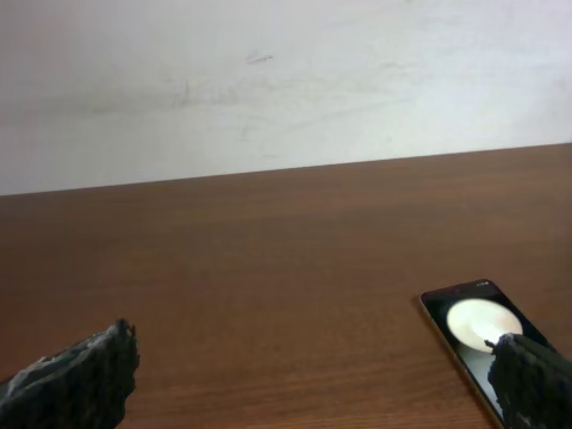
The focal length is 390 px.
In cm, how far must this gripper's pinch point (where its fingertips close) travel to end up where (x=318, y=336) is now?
23.6

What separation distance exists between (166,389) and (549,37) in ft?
2.124

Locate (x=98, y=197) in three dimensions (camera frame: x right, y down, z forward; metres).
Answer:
(-0.287, -0.026, 0.625)

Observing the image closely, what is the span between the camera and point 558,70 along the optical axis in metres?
0.541

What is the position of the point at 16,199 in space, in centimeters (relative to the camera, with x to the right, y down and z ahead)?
(-42.6, -2.3, 65.3)

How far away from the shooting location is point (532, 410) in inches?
3.10

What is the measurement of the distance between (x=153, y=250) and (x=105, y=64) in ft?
0.942

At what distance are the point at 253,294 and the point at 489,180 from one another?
0.369 metres

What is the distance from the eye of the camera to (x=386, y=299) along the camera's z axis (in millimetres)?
344

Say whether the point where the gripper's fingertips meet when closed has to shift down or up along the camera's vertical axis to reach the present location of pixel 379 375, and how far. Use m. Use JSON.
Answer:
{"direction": "down", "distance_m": 0.085}

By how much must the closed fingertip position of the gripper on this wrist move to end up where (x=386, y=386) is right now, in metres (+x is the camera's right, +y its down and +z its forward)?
(0.064, 0.089, 0.175)

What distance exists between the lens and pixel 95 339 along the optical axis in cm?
8.8

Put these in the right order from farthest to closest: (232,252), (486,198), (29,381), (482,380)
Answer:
(486,198) > (232,252) > (482,380) > (29,381)

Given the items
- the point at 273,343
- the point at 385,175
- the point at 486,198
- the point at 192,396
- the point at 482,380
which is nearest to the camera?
the point at 482,380

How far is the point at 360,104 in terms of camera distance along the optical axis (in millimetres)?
578

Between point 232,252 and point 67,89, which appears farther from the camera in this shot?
point 67,89

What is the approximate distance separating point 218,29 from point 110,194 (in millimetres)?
298

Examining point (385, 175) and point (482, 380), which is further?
point (385, 175)

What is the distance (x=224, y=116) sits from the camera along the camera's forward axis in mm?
595

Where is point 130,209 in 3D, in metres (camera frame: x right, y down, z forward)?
(-0.220, -0.007, 0.574)

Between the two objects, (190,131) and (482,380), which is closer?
(482,380)

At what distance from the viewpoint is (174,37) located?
54.4 cm

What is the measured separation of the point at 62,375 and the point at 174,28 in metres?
0.554

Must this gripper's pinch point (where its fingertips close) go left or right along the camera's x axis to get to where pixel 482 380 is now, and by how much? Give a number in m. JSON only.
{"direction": "right", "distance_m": 0.130}

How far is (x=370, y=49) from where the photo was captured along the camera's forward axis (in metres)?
0.540

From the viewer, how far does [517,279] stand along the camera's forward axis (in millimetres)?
344

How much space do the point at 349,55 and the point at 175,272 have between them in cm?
37.5
